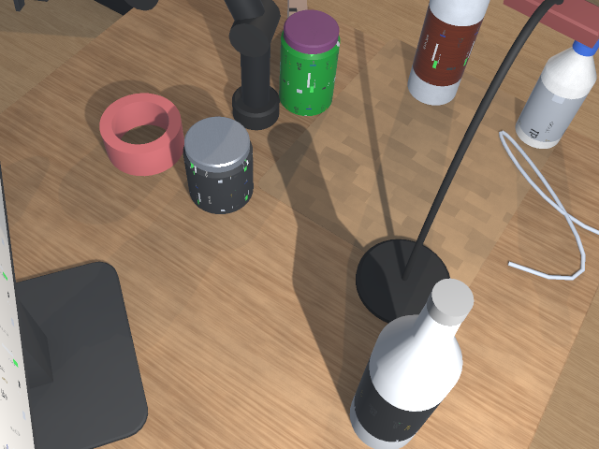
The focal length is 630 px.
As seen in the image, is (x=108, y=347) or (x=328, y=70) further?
(x=328, y=70)

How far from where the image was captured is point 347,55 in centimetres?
100.8

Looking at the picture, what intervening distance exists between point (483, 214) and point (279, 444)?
1.338ft

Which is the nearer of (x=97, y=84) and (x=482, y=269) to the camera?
(x=482, y=269)

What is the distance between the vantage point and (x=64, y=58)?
2209 mm

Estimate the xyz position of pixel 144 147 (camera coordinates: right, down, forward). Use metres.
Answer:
(-0.203, -0.101, 0.828)

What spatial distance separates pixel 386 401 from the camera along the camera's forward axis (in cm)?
56.2

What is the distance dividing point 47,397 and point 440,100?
26.27 inches

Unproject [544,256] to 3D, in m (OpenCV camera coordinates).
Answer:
(0.319, 0.042, 0.825)

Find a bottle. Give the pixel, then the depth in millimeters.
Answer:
(557, 96), 840 millimeters

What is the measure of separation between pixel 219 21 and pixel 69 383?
24.55 inches

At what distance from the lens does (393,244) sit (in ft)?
2.632

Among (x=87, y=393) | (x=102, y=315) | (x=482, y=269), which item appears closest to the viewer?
(x=87, y=393)

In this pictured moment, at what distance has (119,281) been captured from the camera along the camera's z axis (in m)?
0.771

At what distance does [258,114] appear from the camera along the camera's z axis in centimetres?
88.7

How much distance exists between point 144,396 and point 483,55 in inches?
79.02

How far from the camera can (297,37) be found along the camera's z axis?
0.827 metres

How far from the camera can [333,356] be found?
73.8cm
